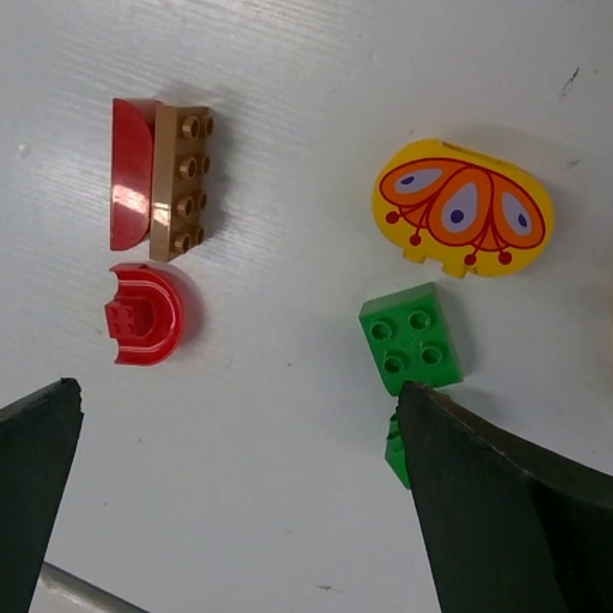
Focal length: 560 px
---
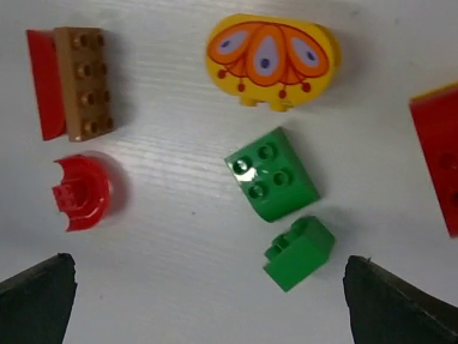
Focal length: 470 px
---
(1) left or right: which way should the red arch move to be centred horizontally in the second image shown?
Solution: right
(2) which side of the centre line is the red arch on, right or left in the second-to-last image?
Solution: left
